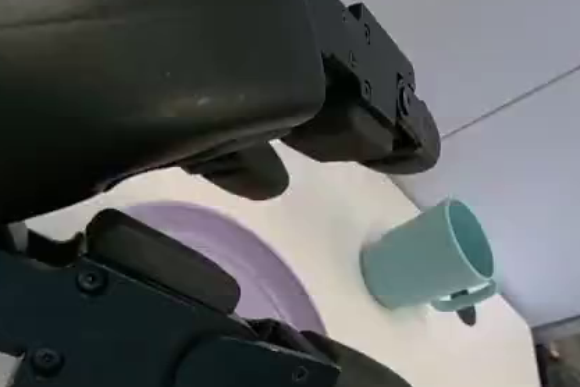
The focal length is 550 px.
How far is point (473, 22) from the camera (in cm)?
46.8
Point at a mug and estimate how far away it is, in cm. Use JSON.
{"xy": [434, 256], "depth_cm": 45.7}
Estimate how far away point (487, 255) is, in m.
0.500
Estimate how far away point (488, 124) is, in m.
0.548
